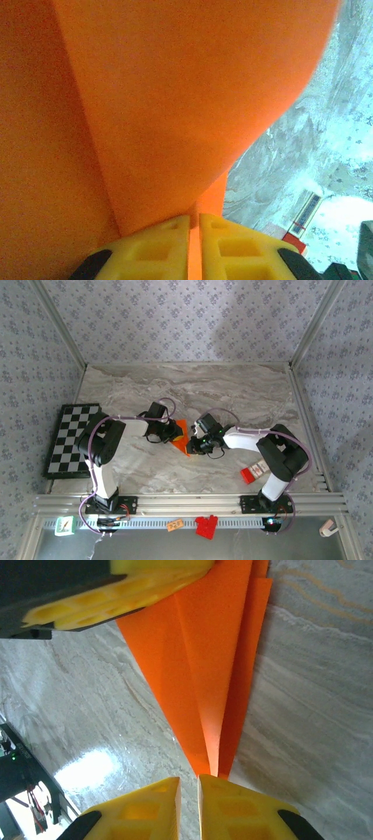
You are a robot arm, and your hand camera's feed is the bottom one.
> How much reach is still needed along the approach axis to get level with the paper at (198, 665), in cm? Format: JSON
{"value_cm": 2.2}
